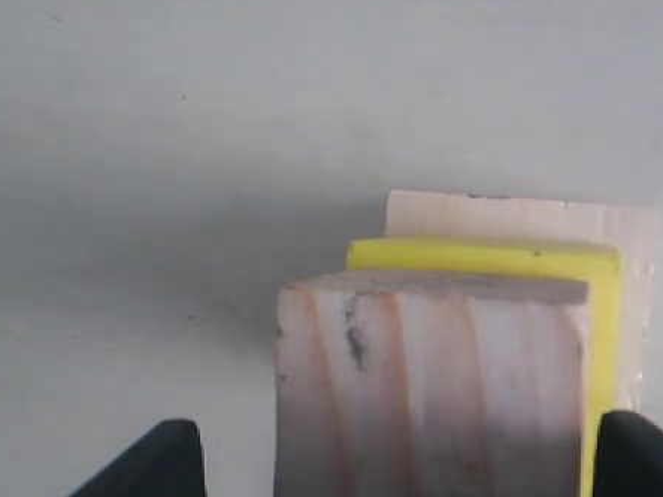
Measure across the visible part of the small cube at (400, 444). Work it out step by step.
True span ≈ 5.1 cm
Edge pixels: (276, 438), (580, 455)
Apparent span = √((580 - 276)² + (455 - 438)²) = 304 px
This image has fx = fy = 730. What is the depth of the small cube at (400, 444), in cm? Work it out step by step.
Depth = focal length · true span / apparent span = 730 · 5.1 / 304 = 12.2 cm
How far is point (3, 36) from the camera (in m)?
0.37
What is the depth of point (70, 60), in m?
0.36
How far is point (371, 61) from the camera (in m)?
0.32
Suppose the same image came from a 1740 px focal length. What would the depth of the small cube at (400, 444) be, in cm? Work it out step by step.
Depth = focal length · true span / apparent span = 1740 · 5.1 / 304 = 29.2 cm
